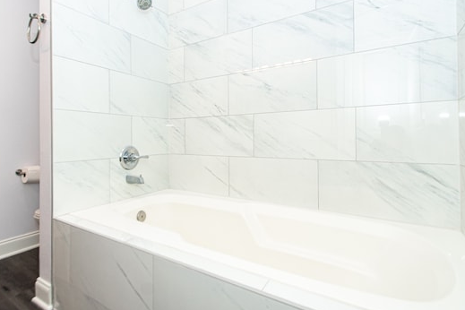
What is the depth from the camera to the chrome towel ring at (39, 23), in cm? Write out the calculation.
Opposite edges: (38, 13), (33, 44)
True size parallel to the image plane ≈ 17.0 cm
Size in pixels = sqrt((38 - 33)^2 + (44 - 13)^2) = 31 px
Focal length ≈ 240 px
Distance from the camera = focal length * true size / size in pixels = 240 * 17.0 / 31 = 131.6 cm
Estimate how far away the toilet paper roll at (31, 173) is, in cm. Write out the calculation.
Opposite edges: (20, 176), (39, 176)
True size parallel to the image plane ≈ 15.1 cm
Size in pixels = 39 - 20 = 19 px
Distance from the camera = focal length * true size / size in pixels = 240 * 15.1 / 19 = 190.7 cm
